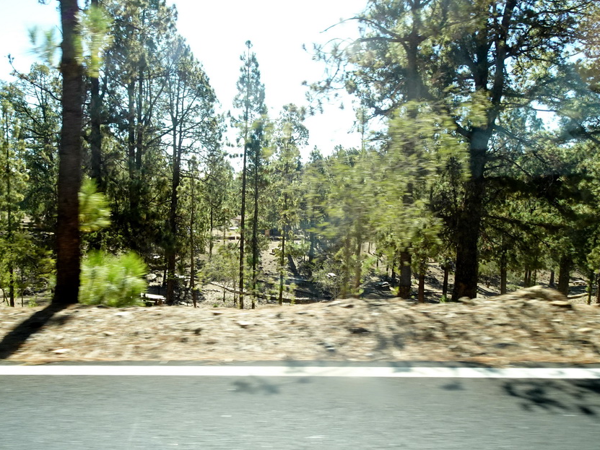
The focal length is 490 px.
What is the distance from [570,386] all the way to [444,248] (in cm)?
1307

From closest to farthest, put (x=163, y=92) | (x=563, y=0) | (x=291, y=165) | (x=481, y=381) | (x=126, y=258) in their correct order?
(x=481, y=381) → (x=126, y=258) → (x=291, y=165) → (x=563, y=0) → (x=163, y=92)

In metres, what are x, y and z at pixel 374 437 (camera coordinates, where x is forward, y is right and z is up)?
(2.57, 0.40, -1.13)

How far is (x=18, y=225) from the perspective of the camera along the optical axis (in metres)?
24.3

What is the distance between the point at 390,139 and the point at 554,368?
193 inches

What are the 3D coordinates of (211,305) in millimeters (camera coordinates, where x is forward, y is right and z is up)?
(34557, -6275, -5715)

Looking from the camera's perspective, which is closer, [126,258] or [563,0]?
[126,258]

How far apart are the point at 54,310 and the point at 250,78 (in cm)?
3154

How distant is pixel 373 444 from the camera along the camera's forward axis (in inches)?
98.3

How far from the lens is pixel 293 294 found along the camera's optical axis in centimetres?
4271

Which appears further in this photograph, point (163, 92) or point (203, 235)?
point (203, 235)

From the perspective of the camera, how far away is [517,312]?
16.9 feet

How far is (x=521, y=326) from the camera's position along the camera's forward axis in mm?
4743

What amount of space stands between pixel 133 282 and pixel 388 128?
4531 millimetres

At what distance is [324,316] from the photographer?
5246mm

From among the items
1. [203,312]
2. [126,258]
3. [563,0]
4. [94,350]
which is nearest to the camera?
[94,350]

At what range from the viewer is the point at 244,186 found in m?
35.0

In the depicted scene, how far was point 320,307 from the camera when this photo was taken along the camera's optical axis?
5.77 m

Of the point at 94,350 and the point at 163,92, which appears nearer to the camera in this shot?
the point at 94,350

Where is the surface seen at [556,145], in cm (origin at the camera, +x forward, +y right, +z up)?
(1480, 785, 243)

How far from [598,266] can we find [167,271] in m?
24.3

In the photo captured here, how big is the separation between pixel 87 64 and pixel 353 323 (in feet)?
15.7

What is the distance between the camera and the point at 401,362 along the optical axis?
3818 mm
